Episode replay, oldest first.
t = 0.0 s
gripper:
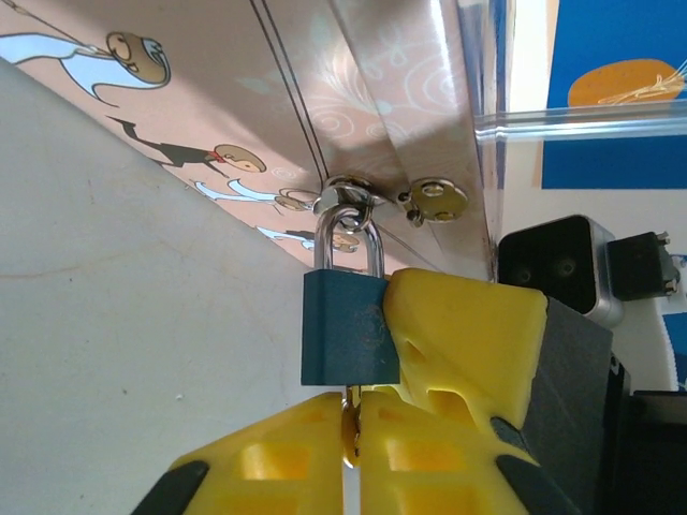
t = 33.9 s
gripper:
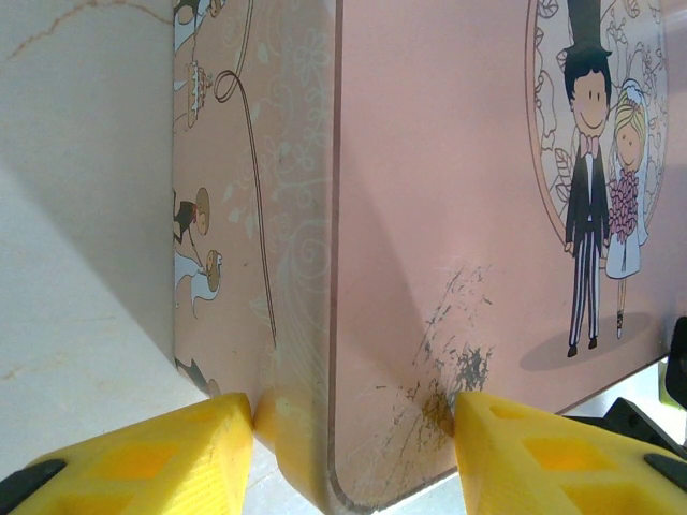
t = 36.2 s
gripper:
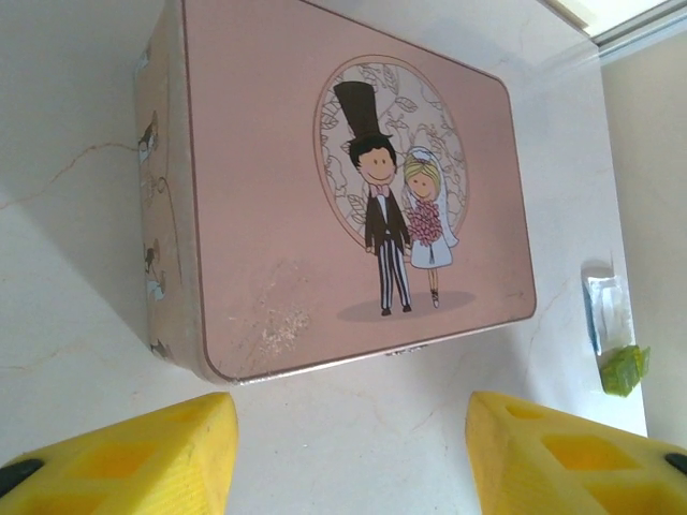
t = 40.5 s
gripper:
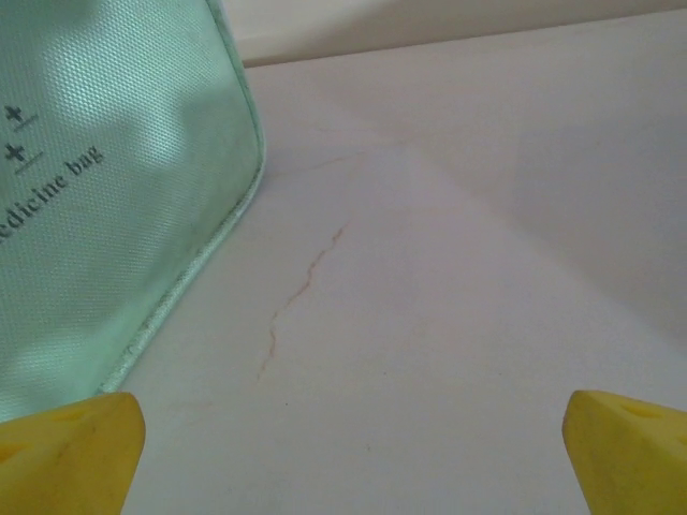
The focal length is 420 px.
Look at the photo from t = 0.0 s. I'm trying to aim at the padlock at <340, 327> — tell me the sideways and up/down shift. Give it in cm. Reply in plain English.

Move 0.2 centimetres to the left and 1.9 centimetres up to align with the padlock at <340, 327>.

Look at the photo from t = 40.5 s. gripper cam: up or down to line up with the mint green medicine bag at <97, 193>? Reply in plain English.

That's a move up.

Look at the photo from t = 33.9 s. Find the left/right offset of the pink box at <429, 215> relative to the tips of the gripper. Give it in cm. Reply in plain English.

My estimate is 1.6 centimetres to the right.

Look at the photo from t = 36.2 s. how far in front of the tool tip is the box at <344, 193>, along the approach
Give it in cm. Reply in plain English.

12.9 centimetres ahead.

